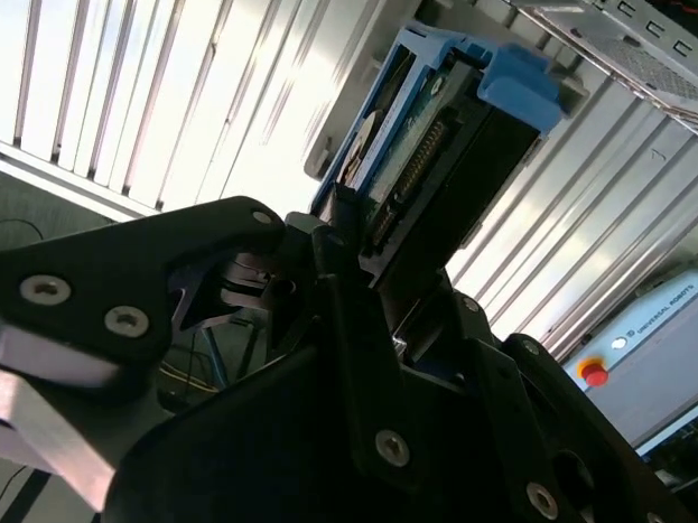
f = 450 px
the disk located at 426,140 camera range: 11.5 cm
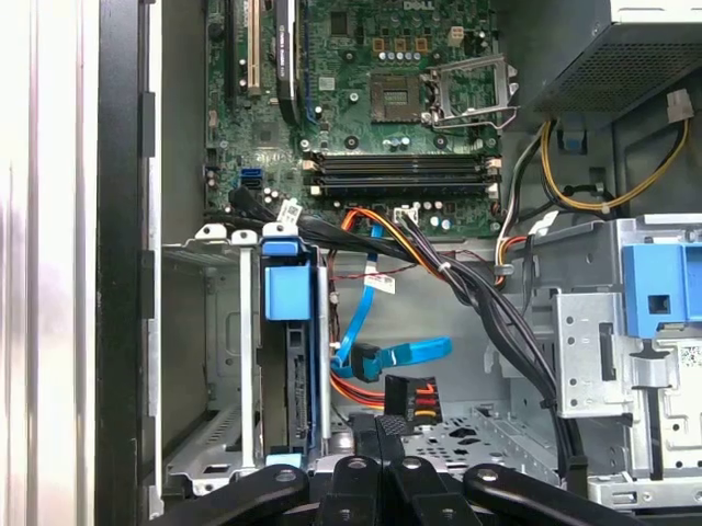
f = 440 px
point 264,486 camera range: 10.3 cm
